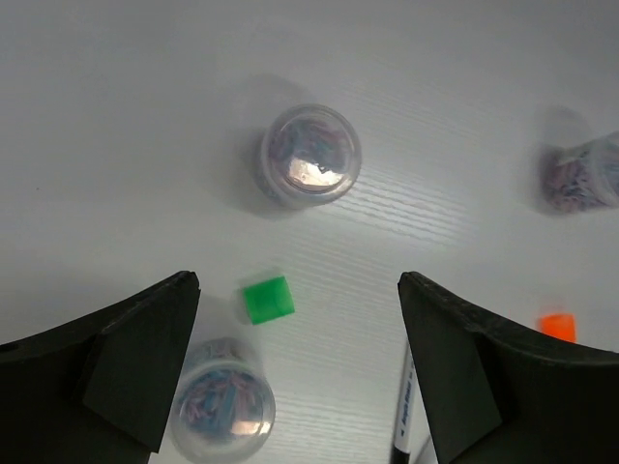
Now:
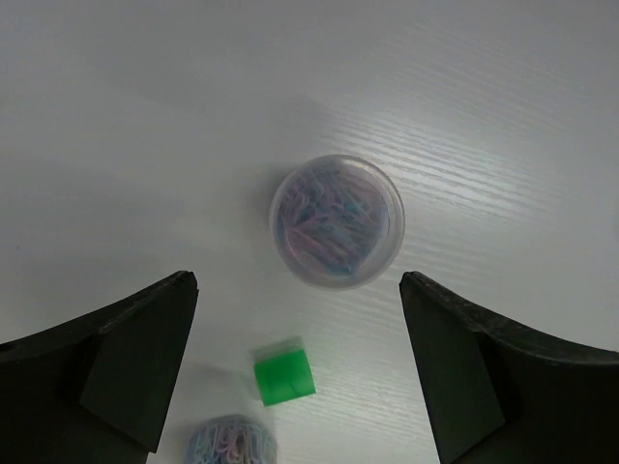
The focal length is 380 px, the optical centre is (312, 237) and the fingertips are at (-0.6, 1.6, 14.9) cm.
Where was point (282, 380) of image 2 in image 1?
[268, 302]
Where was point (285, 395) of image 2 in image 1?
[271, 315]
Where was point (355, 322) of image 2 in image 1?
[325, 256]
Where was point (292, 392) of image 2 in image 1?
[276, 312]
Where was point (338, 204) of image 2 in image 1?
[312, 143]
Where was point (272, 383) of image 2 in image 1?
[259, 305]
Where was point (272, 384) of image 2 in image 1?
[259, 305]
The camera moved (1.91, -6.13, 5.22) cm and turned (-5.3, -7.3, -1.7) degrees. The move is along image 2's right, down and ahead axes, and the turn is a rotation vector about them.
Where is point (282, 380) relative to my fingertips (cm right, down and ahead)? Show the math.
In image 1: (268, 302)
Lens distortion: small
Corrected for the turn = (268, 302) rotated by (5.3, 7.3, 1.7) degrees = (316, 265)
Parallax in y = 265 - 380 = -115 px
Pixels from centre = 265 - 237 = 28 px
Depth = (focal length * move down - pixels from centre * move ahead) / parallax = (380 * (-6.13) - 28 * 5.22) / (-115) = (-2329.4 - 146.16) / (-115) = -2475.56 / (-115) = 21.5 cm
Right of the camera = (x - centre x) * depth / focal length = (282 - 312) * 21.5 / 380 = -1.7 cm
Down from the camera = (y - centre y) * depth / focal length = (380 - 237) * 21.5 / 380 = 8.1 cm
Offset = (right, down, depth) - fingertips = (-1.7, 8.1, 21.5) - (-0.6, 1.6, 14.9) = (-1.1, 6.5, 6.6) cm
Would closing now pinch that exact spot? no
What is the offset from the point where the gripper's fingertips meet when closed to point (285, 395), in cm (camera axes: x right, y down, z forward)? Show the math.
In image 1: (271, 315)
Lens distortion: small
Corrected for the turn = (271, 315) rotated by (5.3, 7.3, 1.7) degrees = (318, 278)
Parallax in y = 278 - 395 = -117 px
Pixels from centre = 278 - 237 = 41 px
Depth = (focal length * move down - pixels from centre * move ahead) / parallax = (380 * (-6.13) - 41 * 5.22) / (-117) = (-2329.4 - 214.02) / (-117) = -2543.42 / (-117) = 21.7 cm
Right of the camera = (x - centre x) * depth / focal length = (285 - 312) * 21.7 / 380 = -1.5 cm
Down from the camera = (y - centre y) * depth / focal length = (395 - 237) * 21.7 / 380 = 9.0 cm
Offset = (right, down, depth) - fingertips = (-1.5, 9.0, 21.7) - (-0.6, 1.6, 14.9) = (-0.9, 7.4, 6.8) cm
Would closing now pinch that exact spot? no
